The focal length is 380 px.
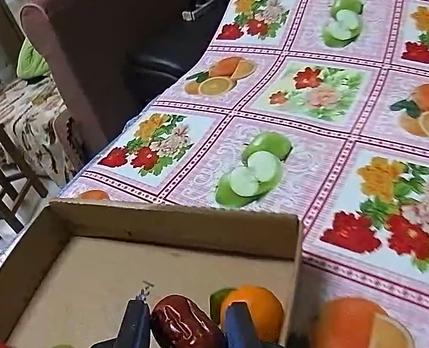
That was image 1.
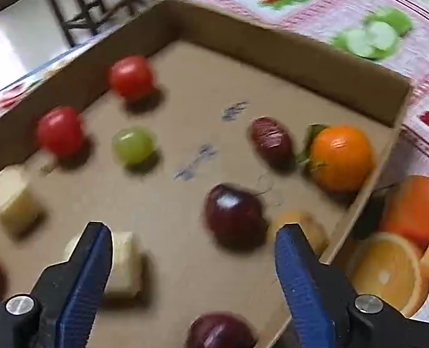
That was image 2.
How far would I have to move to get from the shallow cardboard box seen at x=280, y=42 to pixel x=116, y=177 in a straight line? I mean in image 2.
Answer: Approximately 5.3 inches
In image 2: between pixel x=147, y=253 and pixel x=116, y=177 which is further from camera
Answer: Pixel x=116, y=177
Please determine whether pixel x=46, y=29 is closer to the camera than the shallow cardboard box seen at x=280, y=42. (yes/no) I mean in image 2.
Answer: No
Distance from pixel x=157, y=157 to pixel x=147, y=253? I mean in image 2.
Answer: Approximately 2.5 inches
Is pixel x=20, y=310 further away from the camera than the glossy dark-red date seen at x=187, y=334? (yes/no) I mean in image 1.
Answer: Yes
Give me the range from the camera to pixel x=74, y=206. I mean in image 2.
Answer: Approximately 8.5 inches
